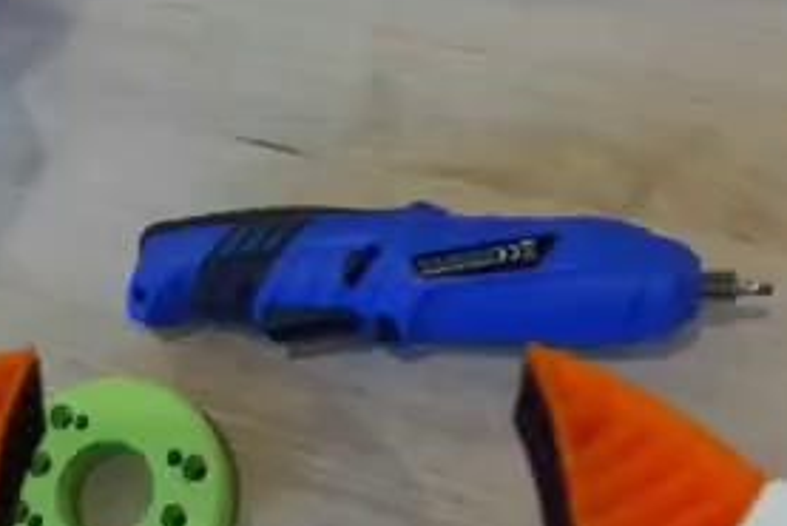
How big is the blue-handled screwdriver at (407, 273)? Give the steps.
Actual span ≈ 22.1 cm
Edge pixels: (138, 268), (748, 280)
Span in the image = sqrt((748 - 138)^2 + (280 - 268)^2) = 610 px
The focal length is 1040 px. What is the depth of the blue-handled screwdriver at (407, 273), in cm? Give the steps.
Distance = focal length * actual span / span in the image = 1040 * 22.1 / 610 = 37.7 cm
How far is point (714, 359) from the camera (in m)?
0.372
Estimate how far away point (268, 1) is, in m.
0.468
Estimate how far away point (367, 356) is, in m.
0.399
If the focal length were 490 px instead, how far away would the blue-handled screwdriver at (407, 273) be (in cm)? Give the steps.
Distance = focal length * actual span / span in the image = 490 * 22.1 / 610 = 17.8 cm
